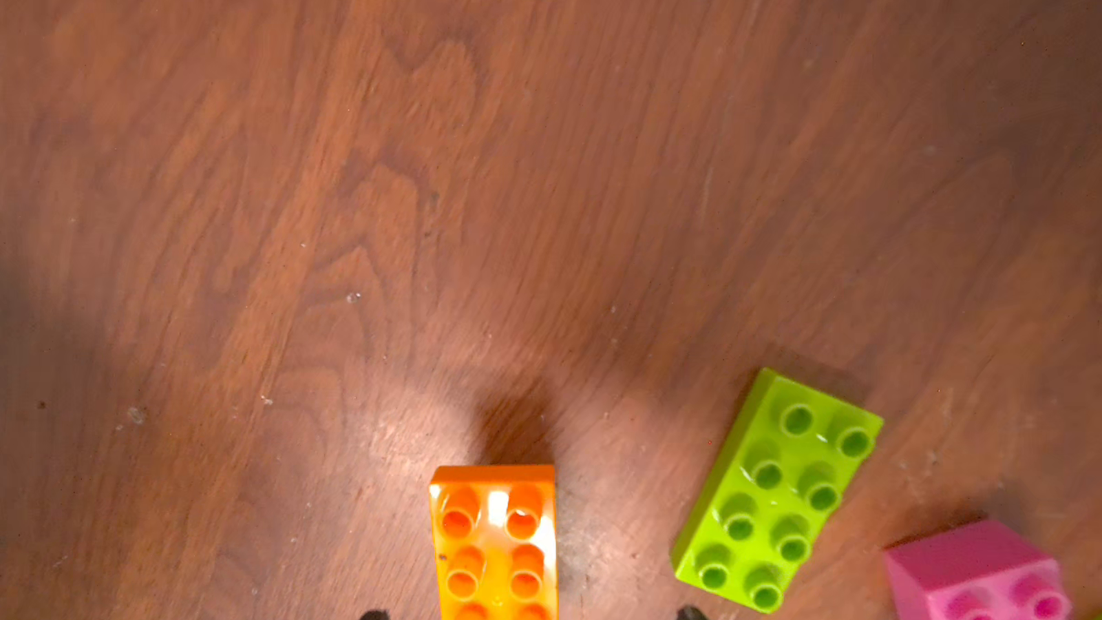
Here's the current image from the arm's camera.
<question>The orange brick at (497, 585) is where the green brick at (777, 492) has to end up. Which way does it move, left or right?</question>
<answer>Left.</answer>
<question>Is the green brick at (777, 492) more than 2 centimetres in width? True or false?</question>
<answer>True.</answer>
